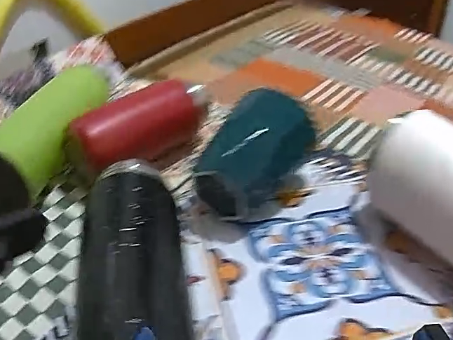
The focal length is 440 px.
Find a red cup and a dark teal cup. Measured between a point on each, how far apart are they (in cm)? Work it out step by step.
Red cup: at (132, 125), depth ≈ 31.1 cm
Dark teal cup: at (252, 160), depth ≈ 28.4 cm
Offset in the image plane ≈ 9.9 cm
Depth offset = 31.1 - 28.4 = 2.7 cm
Distance = √(offset in the image plane² + depth offset²) = √(9.9² + 2.7²) = 10.3 cm
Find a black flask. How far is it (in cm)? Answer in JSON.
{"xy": [138, 256], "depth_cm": 19.9}
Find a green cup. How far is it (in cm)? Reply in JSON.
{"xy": [34, 139], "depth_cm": 28.5}
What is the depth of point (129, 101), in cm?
32.3
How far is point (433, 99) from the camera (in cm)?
89.4
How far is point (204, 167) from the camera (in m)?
0.28
